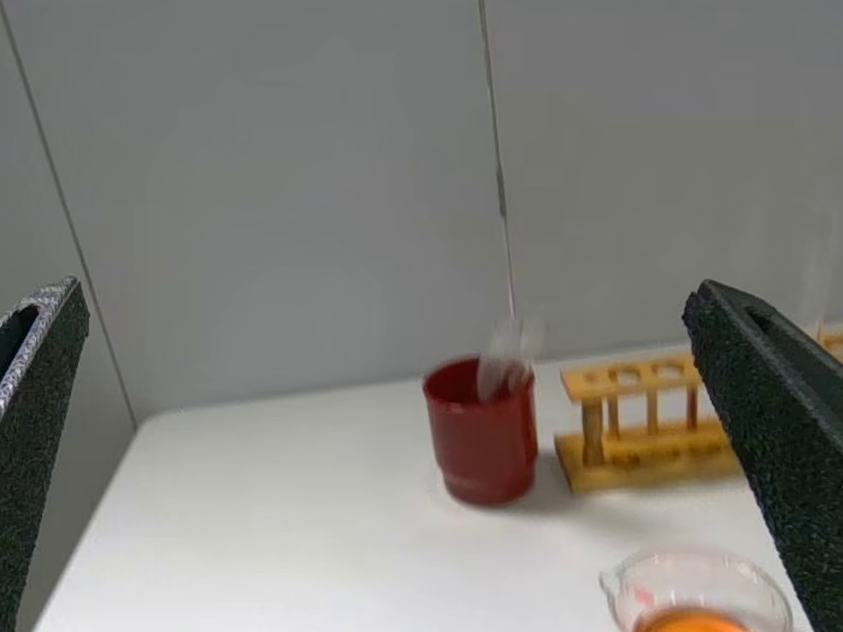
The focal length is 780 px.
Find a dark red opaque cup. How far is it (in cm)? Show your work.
Pixel: (483, 430)
Edge pixels: (476, 357), (486, 504)
Apparent span = sqrt((486 - 476)**2 + (504 - 357)**2) = 147 px
True span ~ 11.2 cm
Depth = focal length * true span / apparent span = 780 * 11.2 / 147 = 59.4 cm
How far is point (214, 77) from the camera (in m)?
0.68
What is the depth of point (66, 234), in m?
0.76
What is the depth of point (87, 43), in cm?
67.9
